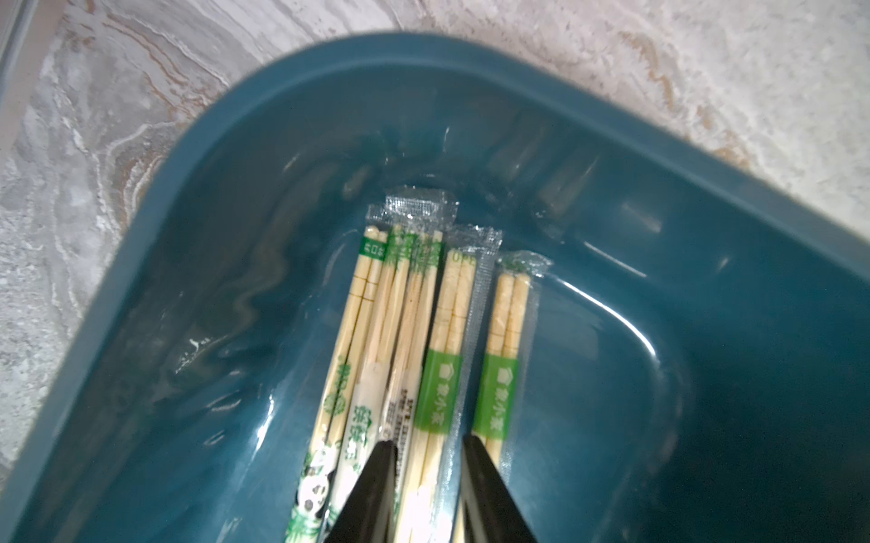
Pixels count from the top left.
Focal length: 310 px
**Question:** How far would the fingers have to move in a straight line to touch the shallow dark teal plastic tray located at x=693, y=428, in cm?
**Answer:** 9.6 centimeters

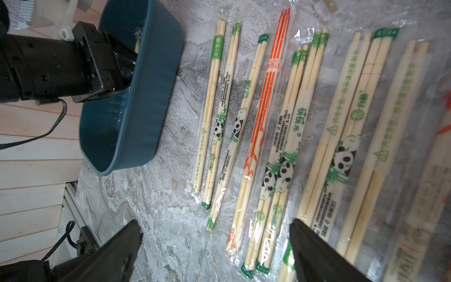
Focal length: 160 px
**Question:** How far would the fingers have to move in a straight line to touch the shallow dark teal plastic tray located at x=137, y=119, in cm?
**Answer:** 16.8 centimeters

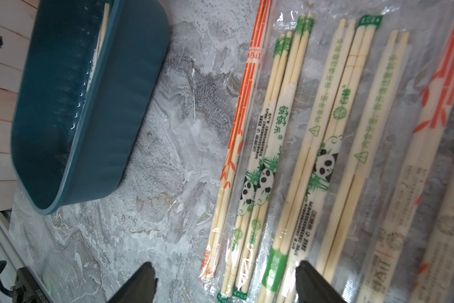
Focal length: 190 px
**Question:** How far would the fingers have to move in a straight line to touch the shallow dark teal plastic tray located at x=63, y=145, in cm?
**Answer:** 31.9 centimeters

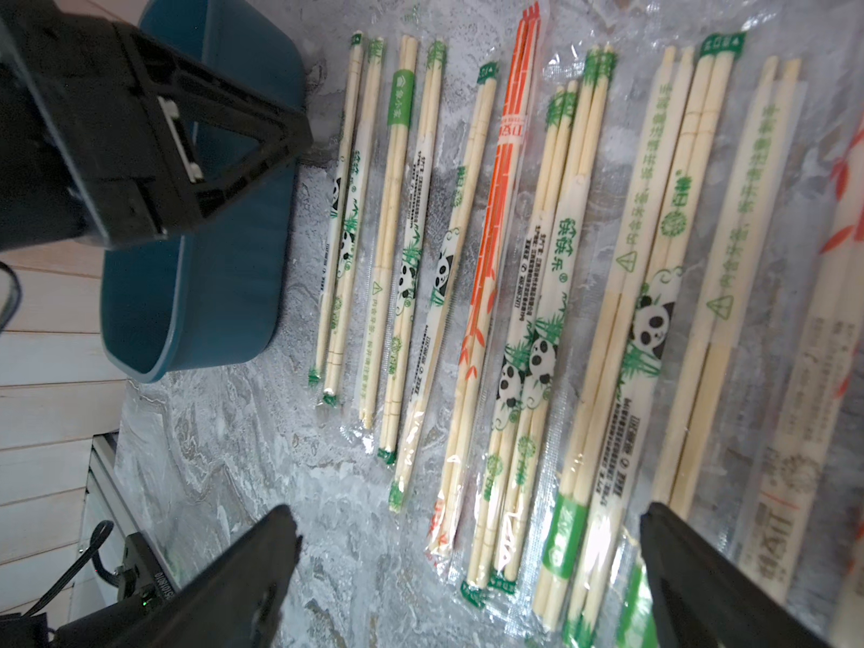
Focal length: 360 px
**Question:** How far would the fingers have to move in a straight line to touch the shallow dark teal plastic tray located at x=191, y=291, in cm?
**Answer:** 19.6 centimeters

